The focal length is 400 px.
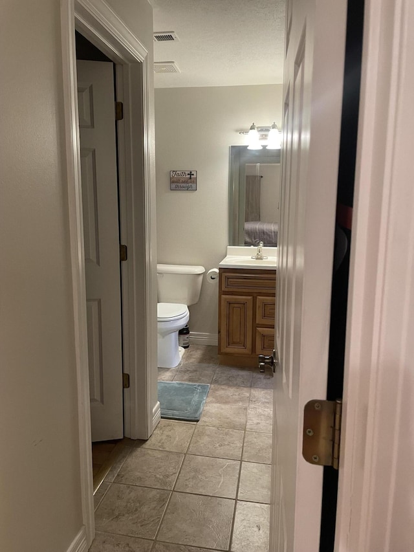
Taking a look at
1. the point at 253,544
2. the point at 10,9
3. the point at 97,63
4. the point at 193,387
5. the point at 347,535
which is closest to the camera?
the point at 347,535

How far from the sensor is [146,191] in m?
2.18

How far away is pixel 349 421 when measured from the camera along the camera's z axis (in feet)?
1.55

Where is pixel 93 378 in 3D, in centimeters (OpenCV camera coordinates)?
(-65, 58, 229)

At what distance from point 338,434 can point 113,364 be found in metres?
1.94

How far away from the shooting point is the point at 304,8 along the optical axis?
601mm

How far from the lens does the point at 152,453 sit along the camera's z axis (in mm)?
2238

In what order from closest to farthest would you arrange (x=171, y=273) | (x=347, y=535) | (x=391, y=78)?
(x=391, y=78) < (x=347, y=535) < (x=171, y=273)

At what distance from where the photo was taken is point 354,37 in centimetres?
44

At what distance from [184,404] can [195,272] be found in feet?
4.20

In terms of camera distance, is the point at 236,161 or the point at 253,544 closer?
the point at 253,544

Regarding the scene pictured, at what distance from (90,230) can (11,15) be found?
1.19 metres

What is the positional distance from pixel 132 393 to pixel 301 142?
202 cm

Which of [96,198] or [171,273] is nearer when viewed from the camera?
[96,198]

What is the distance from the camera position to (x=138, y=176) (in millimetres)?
2139

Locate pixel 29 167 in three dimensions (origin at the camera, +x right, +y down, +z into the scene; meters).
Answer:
(-0.52, -0.32, 1.18)

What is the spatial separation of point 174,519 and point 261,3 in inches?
102

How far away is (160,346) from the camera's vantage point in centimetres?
338

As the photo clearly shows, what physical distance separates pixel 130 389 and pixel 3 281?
1.38 meters

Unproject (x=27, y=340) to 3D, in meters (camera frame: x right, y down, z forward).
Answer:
(-0.54, 0.19, 1.21)

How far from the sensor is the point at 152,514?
1.80m

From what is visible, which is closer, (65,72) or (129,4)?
(65,72)

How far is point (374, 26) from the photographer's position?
40 centimetres
